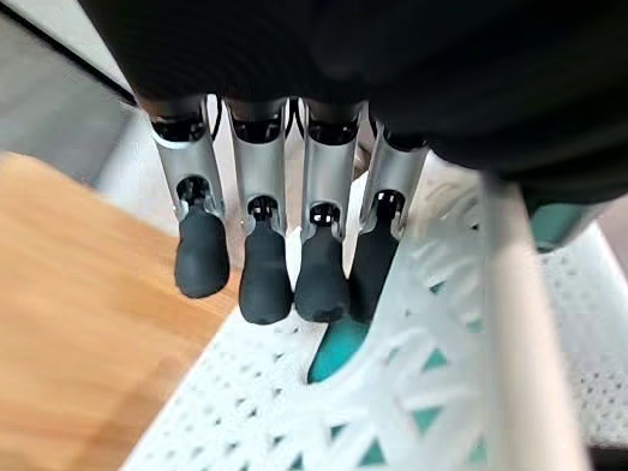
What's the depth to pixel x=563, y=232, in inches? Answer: 2.9in.
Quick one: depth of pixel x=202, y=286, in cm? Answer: 10.2cm.
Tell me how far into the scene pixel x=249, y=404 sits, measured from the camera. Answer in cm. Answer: 12.4cm.
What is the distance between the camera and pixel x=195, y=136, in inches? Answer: 4.4in.
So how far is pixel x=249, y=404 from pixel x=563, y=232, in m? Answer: 0.105m.
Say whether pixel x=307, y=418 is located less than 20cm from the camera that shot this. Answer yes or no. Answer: Yes.
